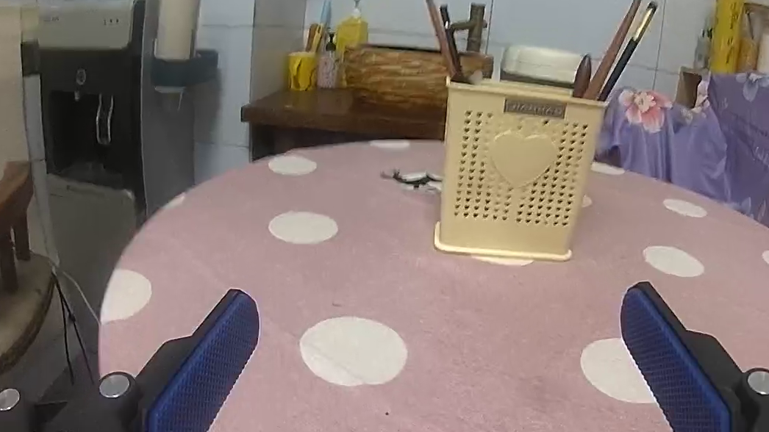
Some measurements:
Would you mind estimating how wide the cream perforated utensil holder at (x=518, y=143) is?
5.1 inches
Estimate how far from the lens the cream perforated utensil holder at (x=518, y=143) is.
15.1 inches
